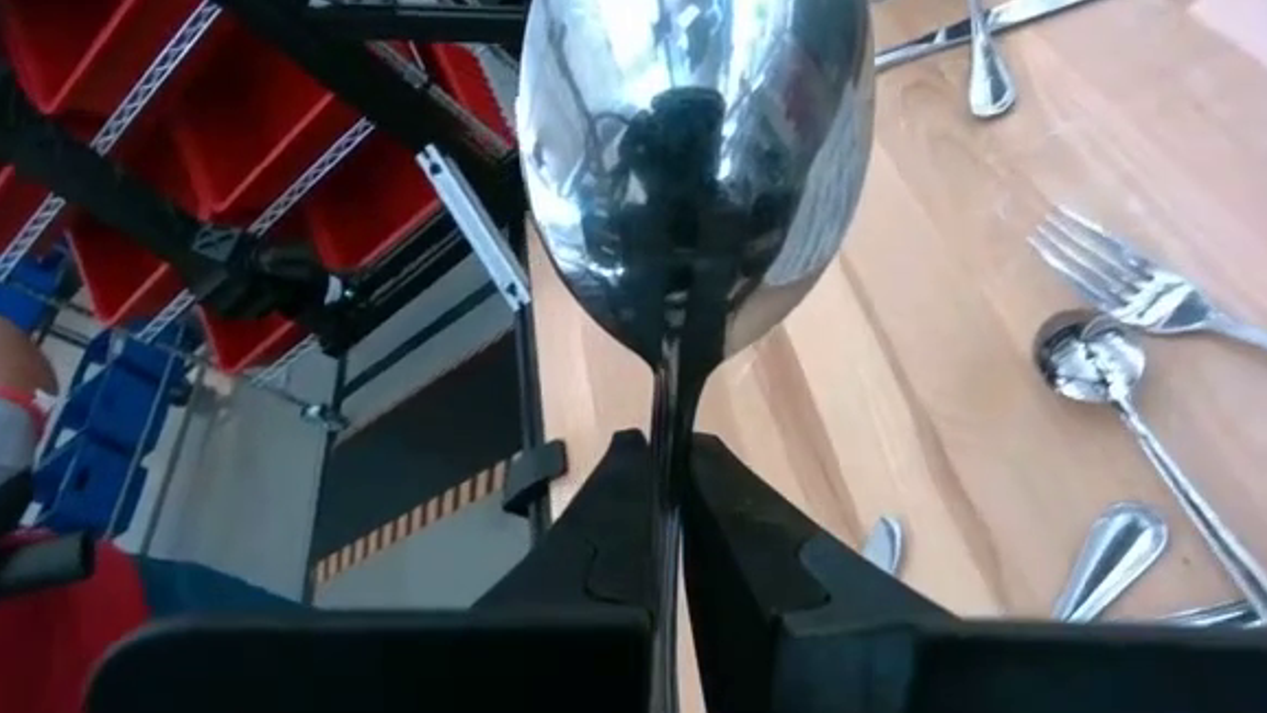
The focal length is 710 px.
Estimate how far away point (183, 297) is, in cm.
196.7
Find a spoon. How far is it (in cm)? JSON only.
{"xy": [1088, 354], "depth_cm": 28.9}
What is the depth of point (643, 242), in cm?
8.0
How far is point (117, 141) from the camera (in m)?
1.56
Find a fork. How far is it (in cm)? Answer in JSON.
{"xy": [1132, 288], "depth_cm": 29.4}
